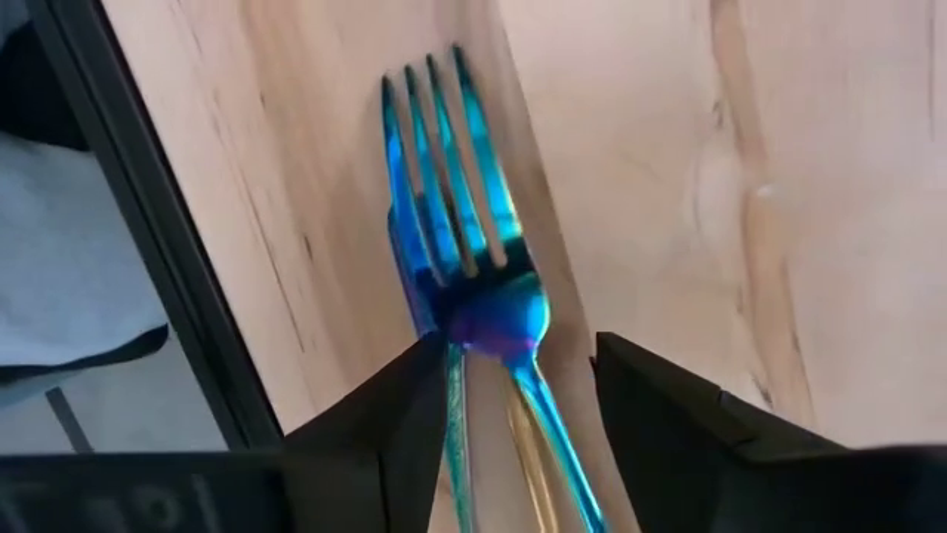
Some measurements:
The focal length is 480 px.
required lateral move for the dark frame rail near x=147, y=222 ... Left.
the dark frame rail near x=147, y=222 vertical offset from gripper line, gripper frame ... 0.020 meters up.
forward TCP travel left to the dark frame rail near x=147, y=222 ... 0.033 meters.
